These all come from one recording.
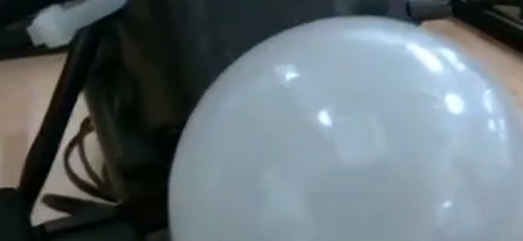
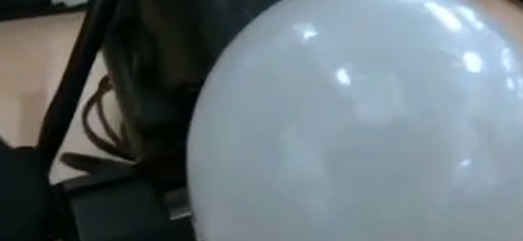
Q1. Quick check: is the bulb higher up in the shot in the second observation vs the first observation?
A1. Yes.

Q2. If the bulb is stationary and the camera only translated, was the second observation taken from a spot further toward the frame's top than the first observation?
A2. No.

